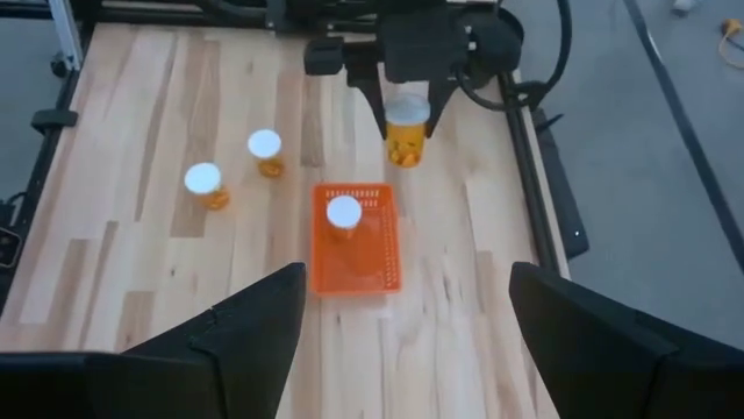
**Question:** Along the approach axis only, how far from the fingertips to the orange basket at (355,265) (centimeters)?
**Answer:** ~37.6 centimetres

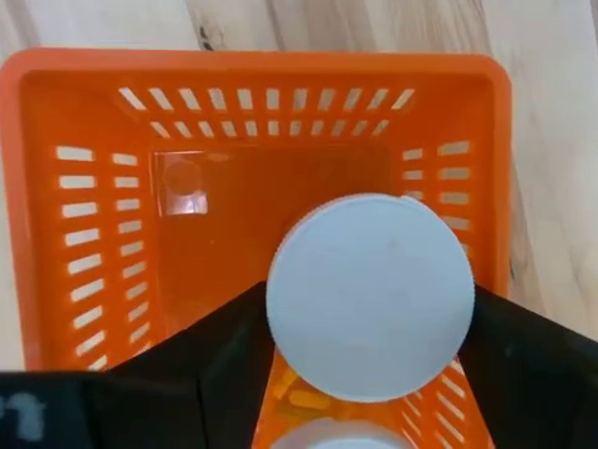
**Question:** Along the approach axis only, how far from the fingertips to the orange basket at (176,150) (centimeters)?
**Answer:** ~4.2 centimetres

